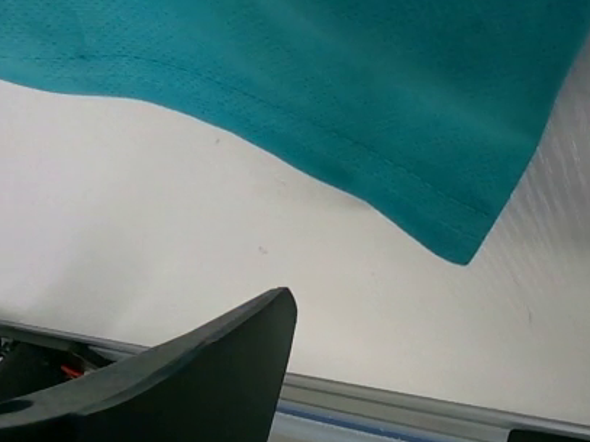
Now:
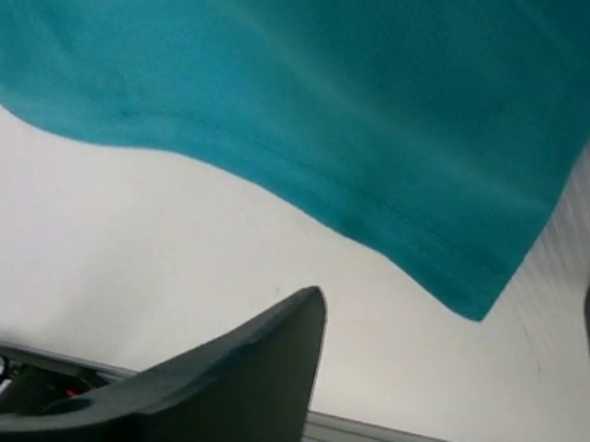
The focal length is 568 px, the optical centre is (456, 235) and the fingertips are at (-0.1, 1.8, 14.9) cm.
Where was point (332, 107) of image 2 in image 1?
[304, 40]
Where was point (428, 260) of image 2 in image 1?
[410, 203]
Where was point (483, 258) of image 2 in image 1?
[467, 198]
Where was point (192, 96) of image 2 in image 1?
[154, 33]
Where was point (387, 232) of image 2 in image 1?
[366, 175]
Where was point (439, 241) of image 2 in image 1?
[421, 182]
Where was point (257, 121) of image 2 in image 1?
[222, 59]
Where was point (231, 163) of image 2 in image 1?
[198, 108]
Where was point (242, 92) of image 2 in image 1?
[208, 26]
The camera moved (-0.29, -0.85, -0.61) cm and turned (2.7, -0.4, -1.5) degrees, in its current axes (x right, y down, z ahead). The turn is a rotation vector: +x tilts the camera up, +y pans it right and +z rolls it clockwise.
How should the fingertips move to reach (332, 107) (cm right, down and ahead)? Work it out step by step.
Match in image 1: (304, 40)
Lens distortion: small
Without the rotation = (304, 40) rotated by (-2.7, 0.4, 1.5) degrees = (315, 66)
Disparity in y = 66 − 107 = -41 px
Pixels from centre = 66 − 235 = -169 px
Depth = (focal length × move down − pixels from centre × move ahead) / disparity = (568 × (-0.85) − (-169) × (-0.61)) / (-41) = (-482.8 − 103.09) / (-41) = -585.89 / (-41) = 14.3 cm
Right of the camera = (x − centre x) × depth / focal length = (332 − 456) × 14.3 / 568 = -3.1 cm
Down from the camera = (y − centre y) × depth / focal length = (107 − 235) × 14.3 / 568 = -3.2 cm
Offset = (right, down, depth) − fingertips = (-3.1, -3.2, 14.3) − (-0.1, 1.8, 14.9) = (-3.0, -5.0, -0.6) cm
Between the fingers? no
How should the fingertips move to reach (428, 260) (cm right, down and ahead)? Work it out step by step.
Match in image 1: (410, 203)
Lens distortion: small
Without the rotation = (410, 203) rotated by (-2.7, 0.4, 1.5) degrees = (415, 229)
Disparity in y = 229 − 260 = -31 px
Pixels from centre = 229 − 235 = -6 px
Depth = (focal length × move down − pixels from centre × move ahead) / disparity = (568 × (-0.85) − (-6) × (-0.61)) / (-31) = (-482.8 − 3.66) / (-31) = -486.46 / (-31) = 15.7 cm
Right of the camera = (x − centre x) × depth / focal length = (428 − 456) × 15.7 / 568 = -0.8 cm
Down from the camera = (y − centre y) × depth / focal length = (260 − 235) × 15.7 / 568 = 0.7 cm
Offset = (right, down, depth) − fingertips = (-0.8, 0.7, 15.7) − (-0.1, 1.8, 14.9) = (-0.7, -1.1, 0.8) cm
Between the fingers? maybe
